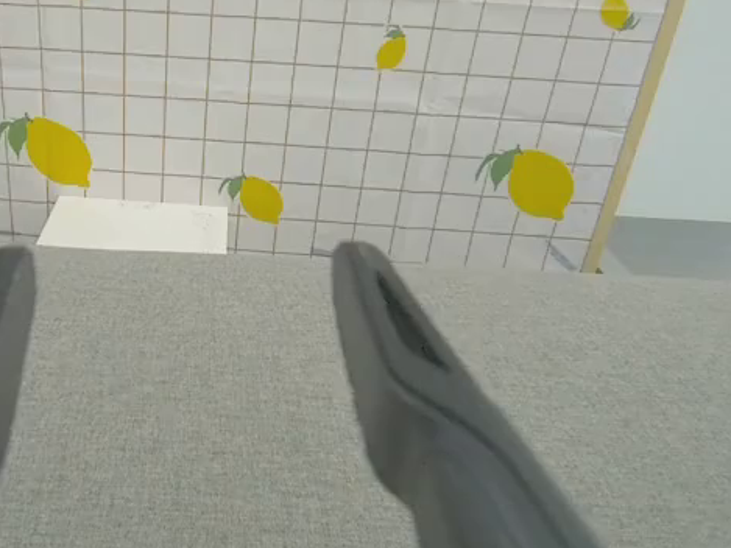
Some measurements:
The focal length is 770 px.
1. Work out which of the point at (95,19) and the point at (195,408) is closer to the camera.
point at (195,408)
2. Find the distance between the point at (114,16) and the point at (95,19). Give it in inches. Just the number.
0.9
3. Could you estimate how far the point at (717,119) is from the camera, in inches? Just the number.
47.2
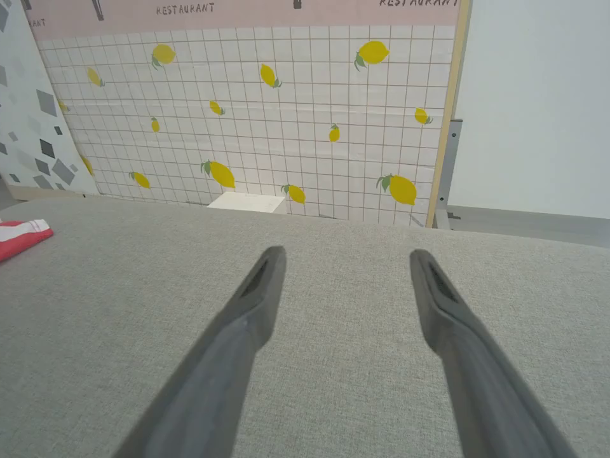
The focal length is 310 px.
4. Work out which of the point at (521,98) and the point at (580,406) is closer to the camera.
point at (580,406)
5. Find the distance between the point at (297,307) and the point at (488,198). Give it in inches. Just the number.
37.5
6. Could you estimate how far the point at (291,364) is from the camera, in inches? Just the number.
10.0
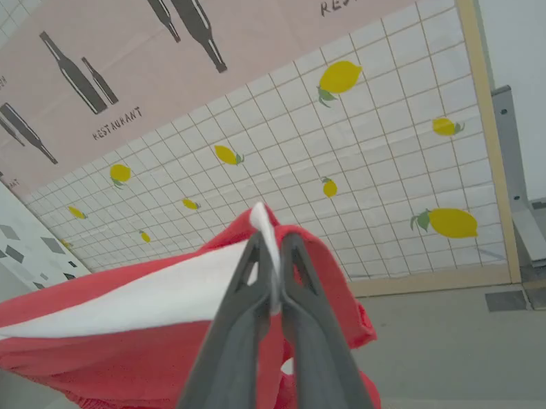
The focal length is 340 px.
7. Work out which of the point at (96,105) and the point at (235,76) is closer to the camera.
point at (235,76)
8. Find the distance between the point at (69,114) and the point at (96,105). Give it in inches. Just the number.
3.8
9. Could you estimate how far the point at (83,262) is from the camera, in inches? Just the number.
47.0
